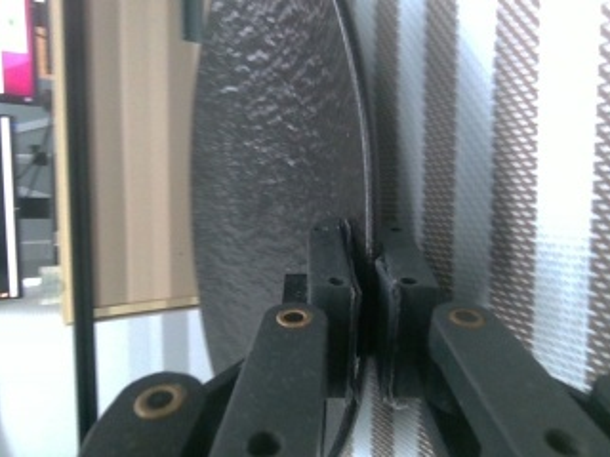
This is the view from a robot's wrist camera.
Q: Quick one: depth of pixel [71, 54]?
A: Roughly 83.7 centimeters.
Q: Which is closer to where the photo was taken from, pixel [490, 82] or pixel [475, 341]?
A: Pixel [475, 341].
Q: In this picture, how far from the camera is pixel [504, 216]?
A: Roughly 9.6 centimeters.
